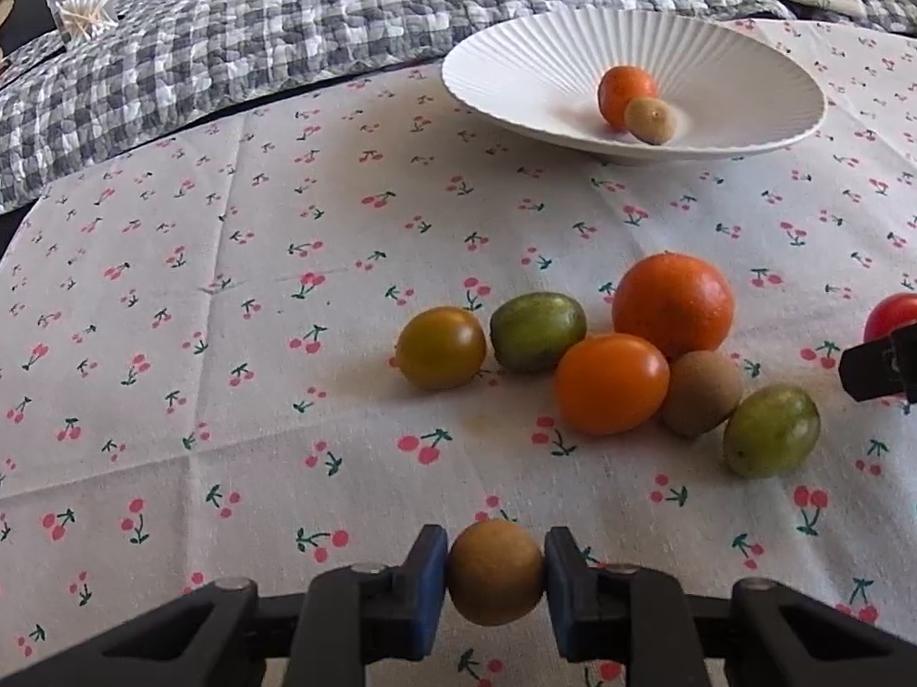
Not the length, the width: how wide is the orange tomato at (610,387)? Roughly is fine. Don't use digits. -> Four centimetres
The small brown round fruit at (493,576) vs the orange tomato at (610,387), which is nearer the lens? -> The small brown round fruit
